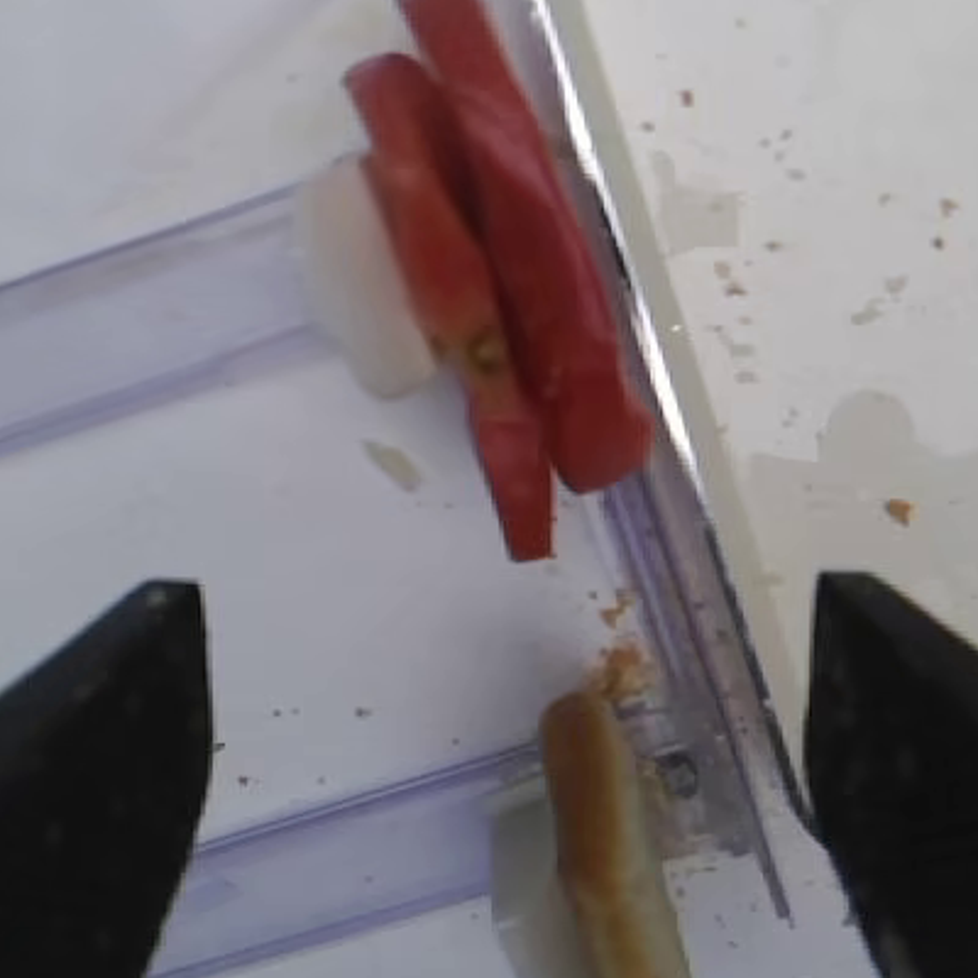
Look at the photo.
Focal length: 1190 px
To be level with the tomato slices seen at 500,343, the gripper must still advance 3 in.
